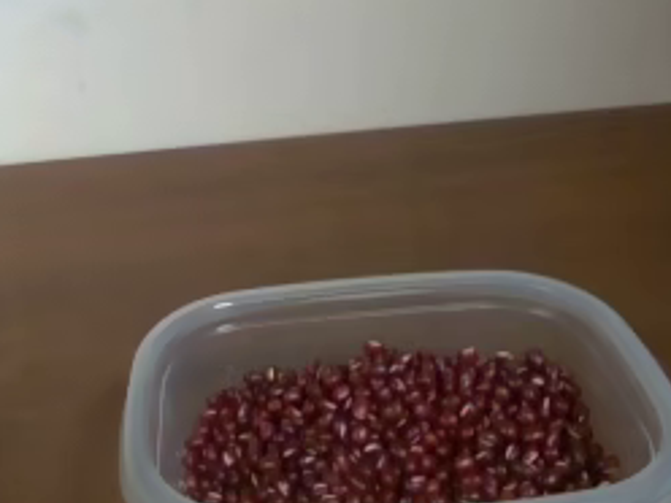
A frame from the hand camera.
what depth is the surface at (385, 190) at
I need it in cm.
About 55.2 cm.
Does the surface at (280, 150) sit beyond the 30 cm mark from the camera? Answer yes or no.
Yes.
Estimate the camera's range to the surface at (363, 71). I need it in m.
About 0.612 m.
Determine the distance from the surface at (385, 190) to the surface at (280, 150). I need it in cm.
About 9.4 cm.
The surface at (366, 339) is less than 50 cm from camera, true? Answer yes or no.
Yes.
